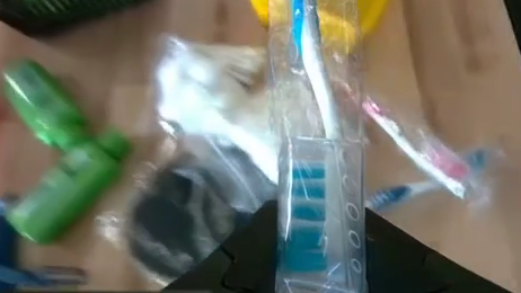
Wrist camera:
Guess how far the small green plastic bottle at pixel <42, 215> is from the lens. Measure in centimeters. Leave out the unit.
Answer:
26.4
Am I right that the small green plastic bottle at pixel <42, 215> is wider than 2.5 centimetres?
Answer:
yes
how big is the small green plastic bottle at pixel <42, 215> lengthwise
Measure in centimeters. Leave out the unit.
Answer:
9.9
